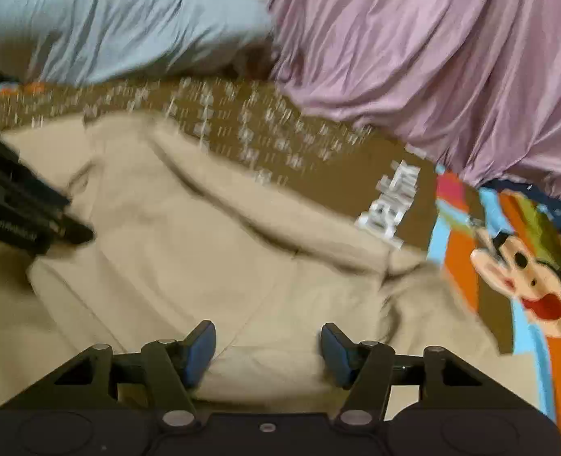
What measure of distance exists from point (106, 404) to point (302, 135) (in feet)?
1.981

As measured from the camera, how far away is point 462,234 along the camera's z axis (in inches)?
18.82

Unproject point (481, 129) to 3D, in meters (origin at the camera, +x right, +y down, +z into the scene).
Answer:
(0.757, -0.389, 0.917)

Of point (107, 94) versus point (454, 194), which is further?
point (454, 194)

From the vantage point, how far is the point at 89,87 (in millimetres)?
536

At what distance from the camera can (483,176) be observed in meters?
0.933

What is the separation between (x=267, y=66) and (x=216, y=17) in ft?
1.763

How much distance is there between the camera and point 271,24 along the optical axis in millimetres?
908

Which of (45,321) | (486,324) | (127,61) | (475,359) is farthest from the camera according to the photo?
(127,61)

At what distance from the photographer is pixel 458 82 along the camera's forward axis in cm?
86.4

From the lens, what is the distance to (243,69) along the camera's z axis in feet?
3.700

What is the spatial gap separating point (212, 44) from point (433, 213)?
2.293 feet

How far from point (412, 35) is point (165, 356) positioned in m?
1.063

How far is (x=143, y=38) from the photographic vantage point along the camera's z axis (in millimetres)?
605

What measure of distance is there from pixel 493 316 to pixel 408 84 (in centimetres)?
82.4

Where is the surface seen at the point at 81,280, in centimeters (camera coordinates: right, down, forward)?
(-11.5, 2.8, 14.6)

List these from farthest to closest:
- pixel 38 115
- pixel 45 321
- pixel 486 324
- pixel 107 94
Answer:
pixel 107 94
pixel 38 115
pixel 486 324
pixel 45 321

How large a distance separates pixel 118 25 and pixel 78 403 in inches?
32.41

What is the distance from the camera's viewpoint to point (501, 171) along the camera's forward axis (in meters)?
0.913

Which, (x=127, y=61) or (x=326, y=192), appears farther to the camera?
(x=127, y=61)

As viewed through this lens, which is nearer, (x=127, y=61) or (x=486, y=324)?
(x=486, y=324)

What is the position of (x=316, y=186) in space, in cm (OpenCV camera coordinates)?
(5.1, -5.9, 42.8)

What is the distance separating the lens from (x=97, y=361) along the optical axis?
0.070m
